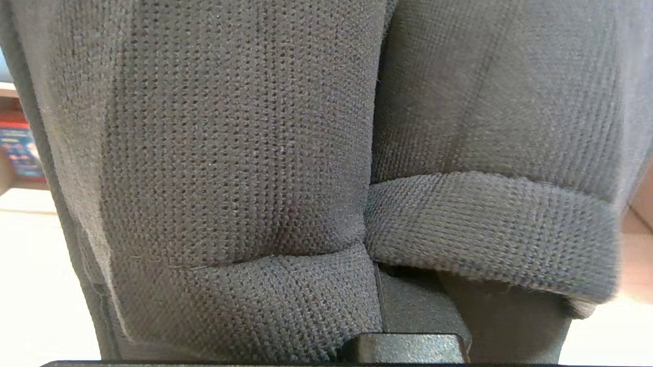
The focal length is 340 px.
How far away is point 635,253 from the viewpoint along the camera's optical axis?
1005 millimetres

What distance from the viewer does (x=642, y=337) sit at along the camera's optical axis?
815mm

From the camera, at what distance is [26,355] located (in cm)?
68.7

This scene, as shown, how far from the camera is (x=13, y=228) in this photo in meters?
0.911

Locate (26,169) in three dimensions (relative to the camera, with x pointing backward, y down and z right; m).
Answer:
(-0.936, -0.039, -0.844)

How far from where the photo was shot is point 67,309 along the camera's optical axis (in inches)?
29.92

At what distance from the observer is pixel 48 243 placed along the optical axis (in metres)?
0.884

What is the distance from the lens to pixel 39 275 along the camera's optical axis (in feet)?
2.678

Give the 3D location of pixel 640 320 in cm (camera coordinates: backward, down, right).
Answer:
(-84.7, 35.2, 80.6)

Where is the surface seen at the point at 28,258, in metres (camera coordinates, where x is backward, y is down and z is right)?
(-0.847, 0.193, -0.760)

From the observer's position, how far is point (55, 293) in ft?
2.581

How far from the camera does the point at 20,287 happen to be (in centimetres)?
79.1
